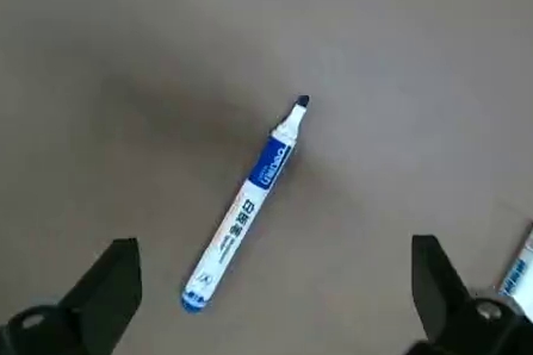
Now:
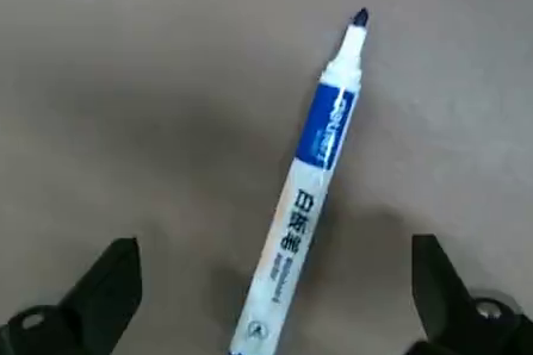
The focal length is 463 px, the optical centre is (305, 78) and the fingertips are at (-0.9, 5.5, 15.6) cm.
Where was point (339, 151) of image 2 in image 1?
[275, 179]
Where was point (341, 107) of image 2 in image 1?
[281, 154]
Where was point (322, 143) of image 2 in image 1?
[266, 174]
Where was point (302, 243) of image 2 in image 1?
[243, 230]
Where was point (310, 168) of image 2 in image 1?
[256, 187]
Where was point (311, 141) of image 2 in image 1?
[259, 172]
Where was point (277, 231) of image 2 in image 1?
[228, 222]
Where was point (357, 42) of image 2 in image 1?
[298, 115]
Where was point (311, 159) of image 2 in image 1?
[257, 182]
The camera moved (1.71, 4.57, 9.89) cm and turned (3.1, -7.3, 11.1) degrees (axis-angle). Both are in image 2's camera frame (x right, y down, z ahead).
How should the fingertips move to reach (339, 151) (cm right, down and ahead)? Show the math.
Match in image 1: (275, 179)
Lens distortion: small
Without the rotation = (275, 179) rotated by (-3.1, 7.3, -11.1) degrees = (357, 204)
Disparity in y = 204 - 151 = 53 px
Pixels from centre = 204 - 78 = 126 px
Depth = (focal length * move down - pixels from centre * move ahead) / disparity = (463 * 4.57 - 126 * 9.89) / 53 = (2115.91 - 1246.14) / 53 = 869.77 / 53 = 16.4 cm
Right of the camera = (x - centre x) * depth / focal length = (339 - 305) * 16.4 / 463 = 1.2 cm
Down from the camera = (y - centre y) * depth / focal length = (151 - 78) * 16.4 / 463 = 2.6 cm
Offset = (right, down, depth) - fingertips = (1.2, 2.6, 16.4) - (-0.9, 5.5, 15.6) = (2.1, -2.9, 0.8) cm
Is that point where the fingertips would close? no
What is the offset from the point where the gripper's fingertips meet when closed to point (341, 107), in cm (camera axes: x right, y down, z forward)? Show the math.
Match in image 1: (281, 154)
Lens distortion: small
Without the rotation = (281, 154) rotated by (-3.1, 7.3, -11.1) degrees = (358, 178)
Disparity in y = 178 - 107 = 71 px
Pixels from centre = 178 - 78 = 100 px
Depth = (focal length * move down - pixels from centre * move ahead) / disparity = (463 * 4.57 - 100 * 9.89) / 71 = (2115.91 - 989) / 71 = 1126.91 / 71 = 15.9 cm
Right of the camera = (x - centre x) * depth / focal length = (341 - 305) * 15.9 / 463 = 1.2 cm
Down from the camera = (y - centre y) * depth / focal length = (107 - 78) * 15.9 / 463 = 1.0 cm
Offset = (right, down, depth) - fingertips = (1.2, 1.0, 15.9) - (-0.9, 5.5, 15.6) = (2.1, -4.5, 0.3) cm
Is that point where the fingertips would close? no
